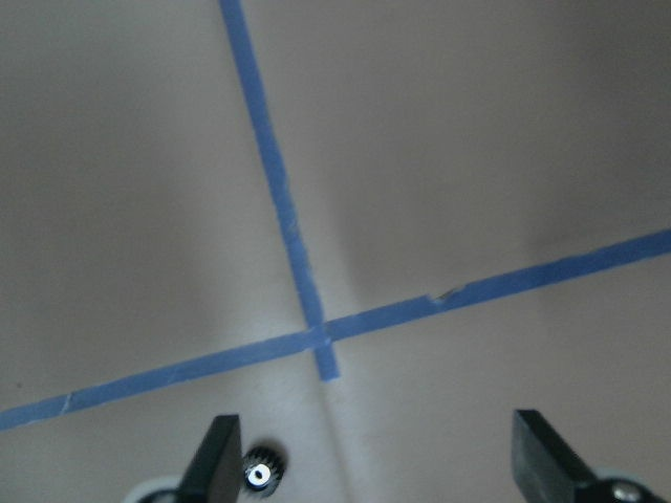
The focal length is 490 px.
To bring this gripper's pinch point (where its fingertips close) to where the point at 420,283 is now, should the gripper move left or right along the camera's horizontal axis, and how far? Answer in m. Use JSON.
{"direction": "right", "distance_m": 0.026}

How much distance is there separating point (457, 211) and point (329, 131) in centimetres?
6.9

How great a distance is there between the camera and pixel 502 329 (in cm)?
22.1

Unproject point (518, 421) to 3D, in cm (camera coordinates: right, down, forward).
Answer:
(5.3, 5.0, 14.2)

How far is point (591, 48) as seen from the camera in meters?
0.208

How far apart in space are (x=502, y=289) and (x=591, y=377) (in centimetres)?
5.5

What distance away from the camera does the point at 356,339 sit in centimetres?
23.0

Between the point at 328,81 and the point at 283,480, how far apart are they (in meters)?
0.193

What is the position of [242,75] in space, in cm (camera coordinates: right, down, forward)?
(-4.5, -8.2, 22.9)

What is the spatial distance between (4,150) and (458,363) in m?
0.250

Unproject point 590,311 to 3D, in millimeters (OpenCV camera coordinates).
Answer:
(112, 27, 215)

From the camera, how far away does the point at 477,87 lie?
0.706 ft

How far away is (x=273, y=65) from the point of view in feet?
0.744

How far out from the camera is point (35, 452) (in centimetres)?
25.7

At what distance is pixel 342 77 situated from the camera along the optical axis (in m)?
0.223

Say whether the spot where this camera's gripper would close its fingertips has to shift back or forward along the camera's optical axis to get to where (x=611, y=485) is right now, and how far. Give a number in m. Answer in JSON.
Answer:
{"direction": "back", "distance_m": 0.056}

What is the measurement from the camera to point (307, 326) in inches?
9.15

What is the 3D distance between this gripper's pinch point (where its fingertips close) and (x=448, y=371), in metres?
0.076

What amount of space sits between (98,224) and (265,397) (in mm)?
120

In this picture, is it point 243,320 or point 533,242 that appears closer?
point 533,242

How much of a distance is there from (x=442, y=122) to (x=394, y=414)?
0.137 metres

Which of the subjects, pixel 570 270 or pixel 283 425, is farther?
pixel 283 425

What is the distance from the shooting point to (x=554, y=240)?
0.215m

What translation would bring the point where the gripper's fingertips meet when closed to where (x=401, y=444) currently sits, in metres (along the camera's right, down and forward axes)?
(0.018, 0.034, 0.070)

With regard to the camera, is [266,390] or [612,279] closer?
[612,279]
